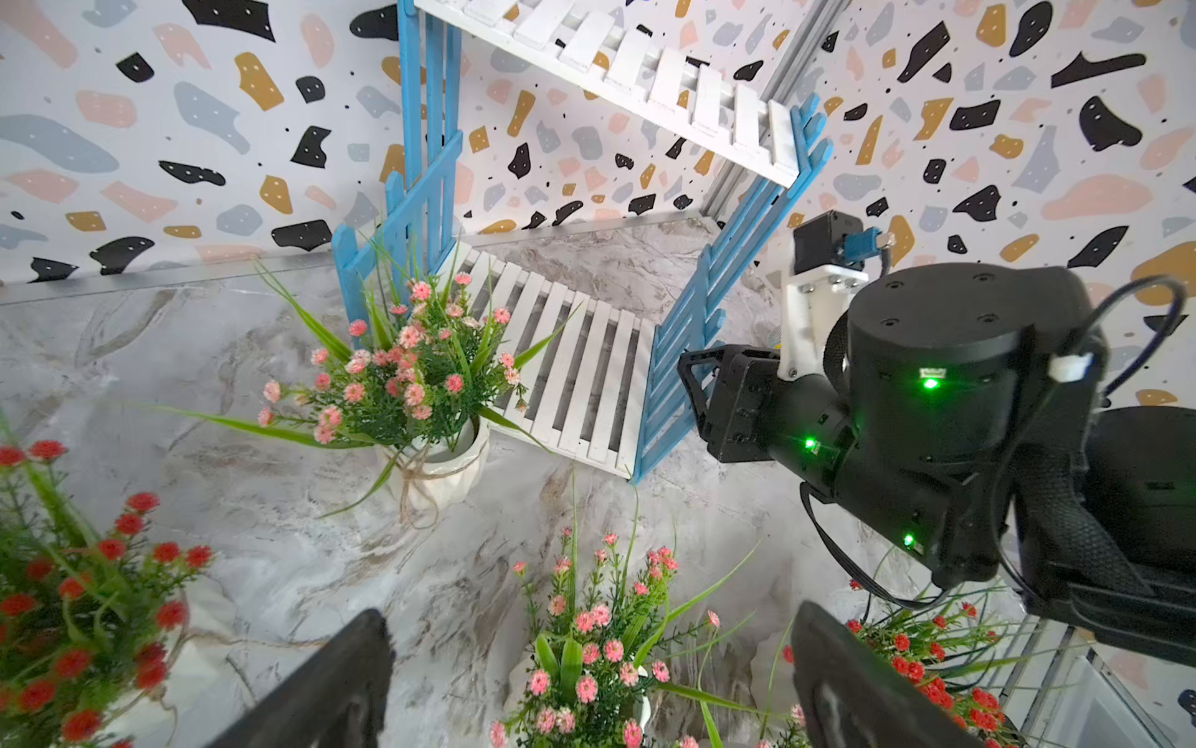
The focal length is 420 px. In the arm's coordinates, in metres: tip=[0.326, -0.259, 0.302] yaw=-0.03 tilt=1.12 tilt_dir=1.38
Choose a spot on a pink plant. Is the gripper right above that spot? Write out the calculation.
Pink plant: pixel (587, 687)
Spot straight below the gripper: (470, 687)
Error right in the image ≈ 0.044 m
Error up in the image ≈ -0.006 m
Image right, in the arm's axes = (cos(yaw), sin(yaw)) = (cos(-0.03), sin(-0.03)) = (1.000, -0.030)
Image up, in the arm's axes = (-sin(yaw), cos(yaw)) = (0.030, 1.000)
Move = error right · image right + error up · image up = 0.044 · (1.000, -0.030) + (-0.006) · (0.030, 1.000) = (0.044, -0.007) m
New position = tip + move = (0.326, -0.259) + (0.044, -0.007) = (0.370, -0.266) m
Length of the move = √(0.044² + (-0.007)²) = 0.045 m
Lined up (within 0.02 m)? 0.045 ≥ 0.02, so no
